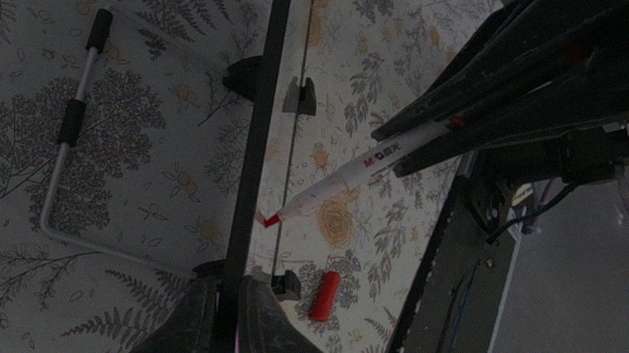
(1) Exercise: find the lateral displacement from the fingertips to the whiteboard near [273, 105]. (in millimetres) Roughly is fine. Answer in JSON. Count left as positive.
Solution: {"left_mm": -12}
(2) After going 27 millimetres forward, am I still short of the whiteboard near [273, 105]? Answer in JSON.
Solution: {"value": true}
